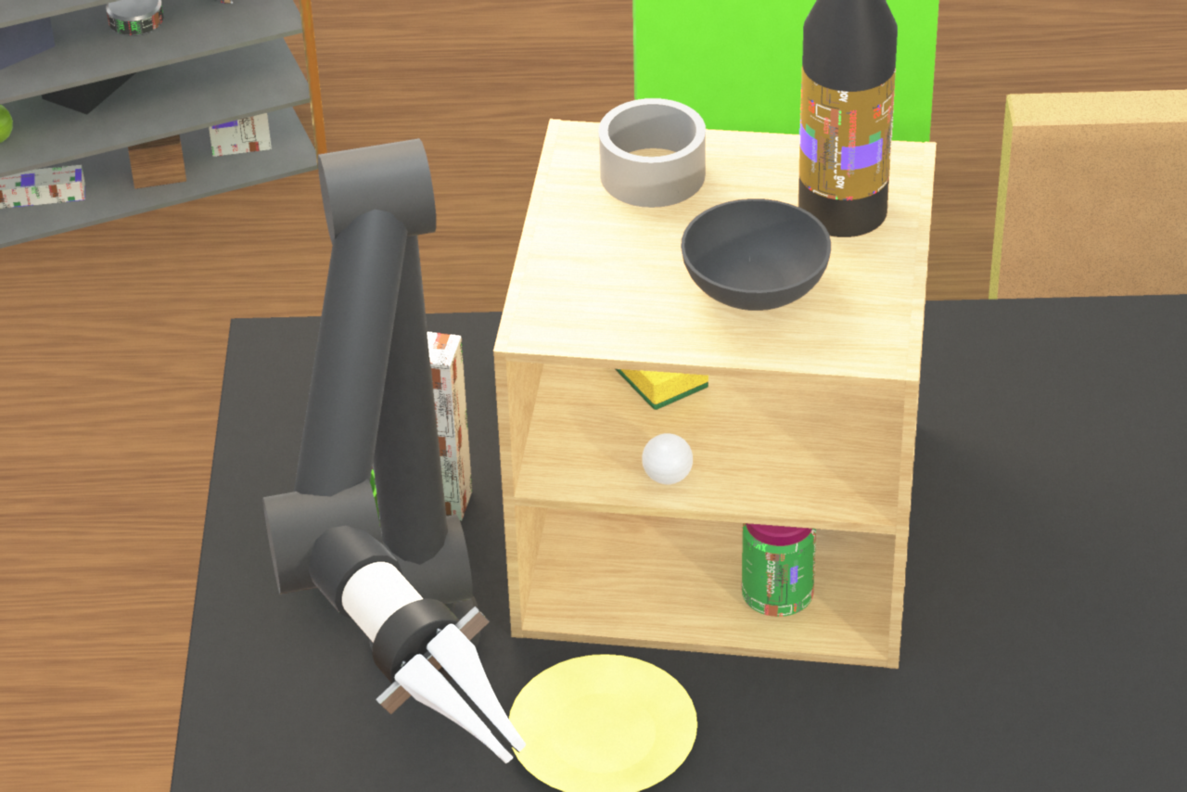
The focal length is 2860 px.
### How far apart, point to point, are the jar located at column 778, row 568 and the plate located at column 604, row 724?
a) 0.35 m b) 0.62 m c) 0.20 m
c

### How far would I have to move to get from the surface at column 606, row 754 to the ball located at column 667, row 458 in a straight line?
a) 0.26 m b) 0.13 m c) 0.07 m
a

### Find the depth of the ball located at column 667, row 458.
a) 1.10 m b) 2.38 m c) 0.50 m d) 5.19 m
b

### How far from the surface at column 328, row 212 is the surface at column 678, row 555?
a) 0.28 m b) 0.53 m c) 0.99 m d) 0.15 m
b

### camera distance: the surface at column 115, row 285 less than the plate located at column 604, row 724?
a) Yes b) No
b

### What depth would a depth sensor at the camera report for the jar located at column 778, row 568?
a) 1.35 m b) 2.47 m c) 4.51 m
b

### So how far is the surface at column 115, row 285 from the surface at column 969, row 757?
a) 5.57 m b) 2.28 m c) 8.69 m d) 3.57 m
b

